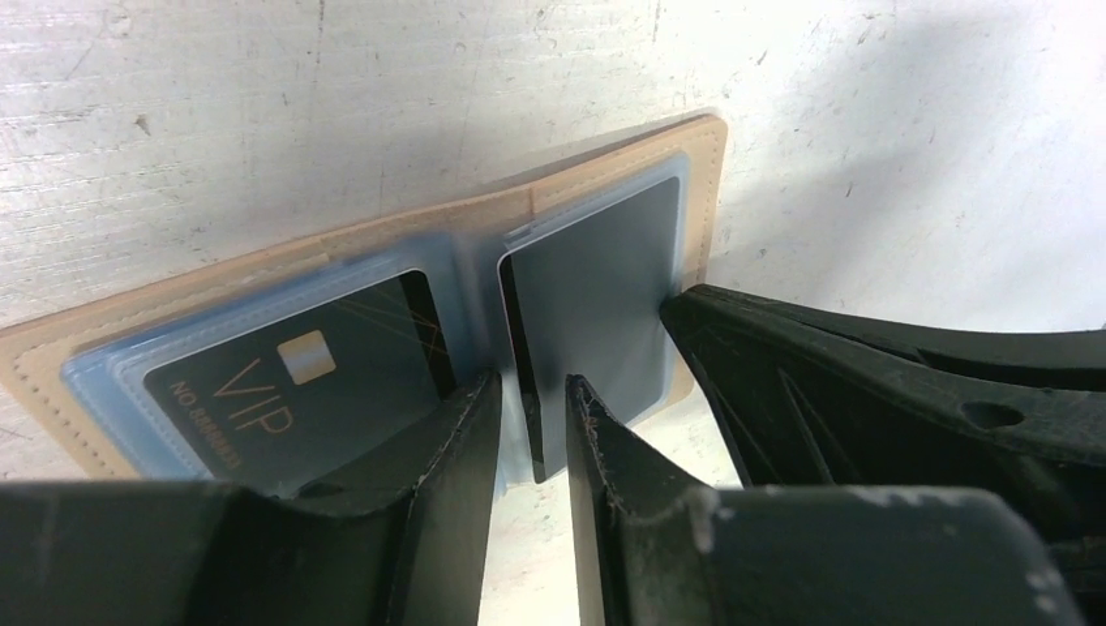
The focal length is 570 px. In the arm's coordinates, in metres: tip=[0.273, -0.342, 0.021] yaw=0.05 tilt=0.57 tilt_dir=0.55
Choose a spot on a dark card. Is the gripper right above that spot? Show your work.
Dark card: at (294, 397)
Spot straight below the gripper: (518, 368)
Gap right in the picture ≈ -0.054 m
Gap up in the picture ≈ 0.013 m (as if seen from straight overhead; perspective puts the point's pixel below the landing spot)
Picture right, in the arm's axes = (cos(yaw), sin(yaw)) = (cos(0.05), sin(0.05)) = (0.999, 0.050)
Picture up, in the arm's axes = (-sin(yaw), cos(yaw)) = (-0.050, 0.999)
Move = gap right × picture right + gap up × picture up = -0.054 × (0.999, 0.050) + 0.013 × (-0.050, 0.999) = (-0.055, 0.010) m
Goal = tip + move = (0.273, -0.342) + (-0.055, 0.010) = (0.218, -0.332) m
Length of the move = √((-0.055)² + 0.010²) = 0.056 m
Lined up (within 0.02 m)? 0.056 ≥ 0.02, so no
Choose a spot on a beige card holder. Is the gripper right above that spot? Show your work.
Beige card holder: at (39, 342)
Spot straight below the gripper: (518, 368)
Gap right in the picture ≈ -0.091 m
Gap up in the picture ≈ 0.040 m
Picture right, in the arm's axes = (cos(yaw), sin(yaw)) = (cos(0.05), sin(0.05)) = (0.999, 0.050)
Picture up, in the arm's axes = (-sin(yaw), cos(yaw)) = (-0.050, 0.999)
Move = gap right × picture right + gap up × picture up = -0.091 × (0.999, 0.050) + 0.040 × (-0.050, 0.999) = (-0.093, 0.035) m
Goal = tip + move = (0.273, -0.342) + (-0.093, 0.035) = (0.180, -0.307) m
Length of the move = √((-0.093)² + 0.035²) = 0.099 m
Lined up (within 0.02 m)? 0.099 ≥ 0.02, so no
